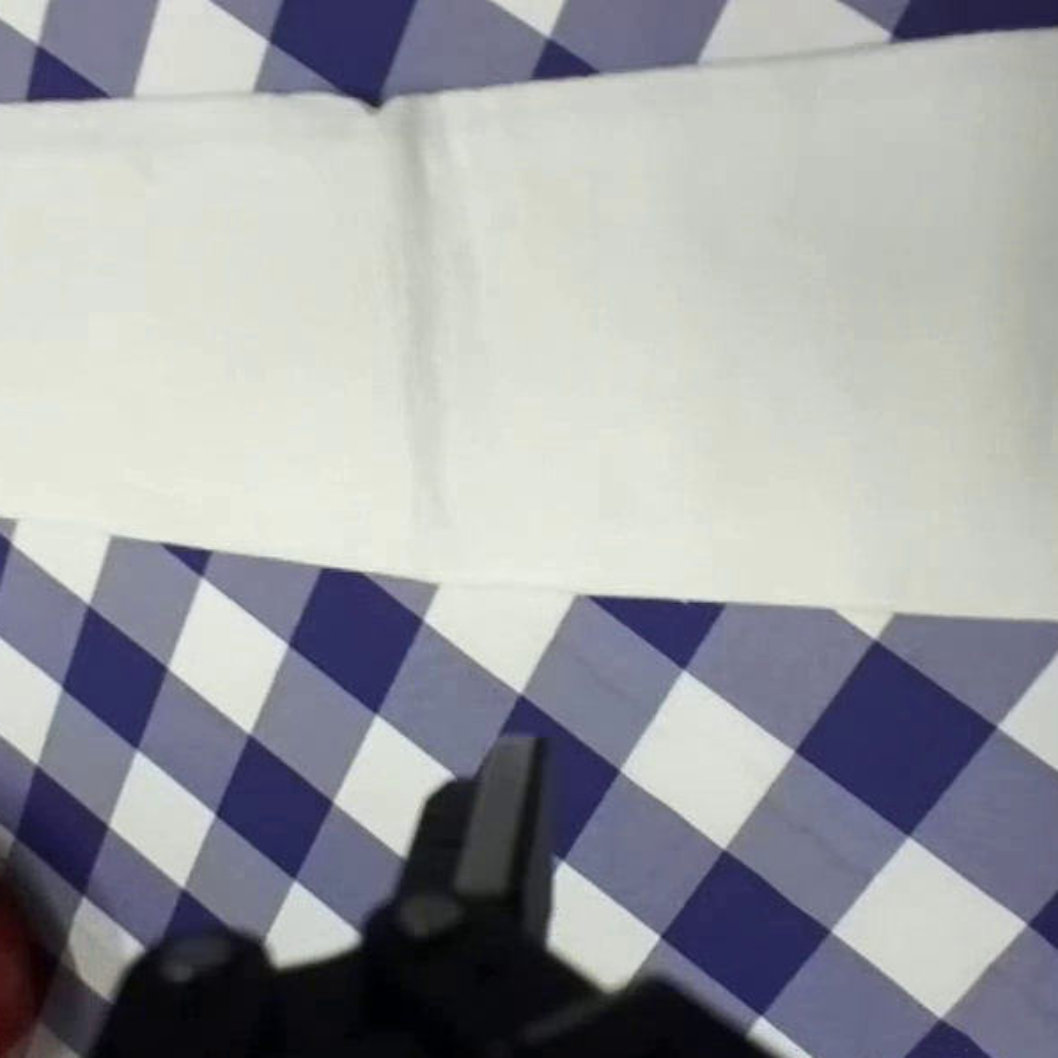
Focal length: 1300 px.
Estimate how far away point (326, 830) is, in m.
0.480
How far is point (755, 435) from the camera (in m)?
0.357
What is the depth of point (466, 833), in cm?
13.2
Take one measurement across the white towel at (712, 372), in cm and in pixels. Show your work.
True span ≈ 14.1 cm
Edge pixels: (712, 68), (712, 598)
Apparent span = 598 - 68 = 530 px
